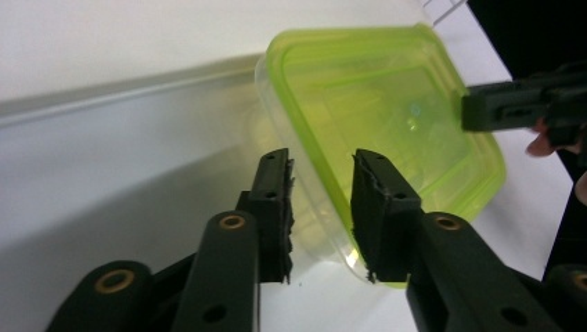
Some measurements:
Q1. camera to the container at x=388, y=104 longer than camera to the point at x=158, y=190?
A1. yep

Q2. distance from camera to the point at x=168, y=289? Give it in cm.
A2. 6.5 cm

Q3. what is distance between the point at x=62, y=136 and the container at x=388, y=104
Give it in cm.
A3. 17.2 cm

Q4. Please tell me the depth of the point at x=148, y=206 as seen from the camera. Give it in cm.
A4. 11.8 cm

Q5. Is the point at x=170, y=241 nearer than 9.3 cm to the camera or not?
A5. nope

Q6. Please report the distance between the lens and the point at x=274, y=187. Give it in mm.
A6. 80 mm

